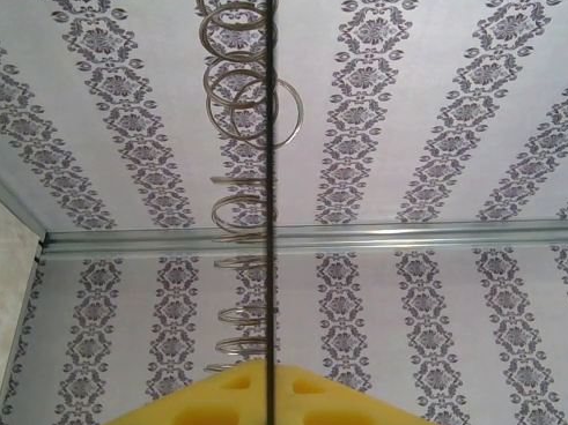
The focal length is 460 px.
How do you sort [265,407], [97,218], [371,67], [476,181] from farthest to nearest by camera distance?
[97,218], [476,181], [371,67], [265,407]

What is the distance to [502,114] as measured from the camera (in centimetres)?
56.6

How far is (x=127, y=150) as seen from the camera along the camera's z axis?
595 millimetres

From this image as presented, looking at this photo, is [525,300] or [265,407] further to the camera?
[525,300]

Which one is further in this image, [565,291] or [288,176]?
[565,291]

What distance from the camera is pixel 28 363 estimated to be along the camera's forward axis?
68.9cm

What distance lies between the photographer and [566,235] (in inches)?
31.03

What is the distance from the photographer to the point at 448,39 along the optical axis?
0.464m

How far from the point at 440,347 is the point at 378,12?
50.9 cm

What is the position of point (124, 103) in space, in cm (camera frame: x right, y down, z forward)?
(-18.5, -12.6, 52.0)

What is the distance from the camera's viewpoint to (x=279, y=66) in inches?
19.08

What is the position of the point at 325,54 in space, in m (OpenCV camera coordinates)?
(0.043, -0.163, 0.474)

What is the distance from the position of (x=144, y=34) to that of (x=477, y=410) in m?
0.663

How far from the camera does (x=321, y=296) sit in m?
0.750

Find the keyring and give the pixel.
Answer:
[246,180]

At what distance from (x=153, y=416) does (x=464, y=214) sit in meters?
0.770

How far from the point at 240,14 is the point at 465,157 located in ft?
1.230

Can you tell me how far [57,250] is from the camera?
76.4 cm
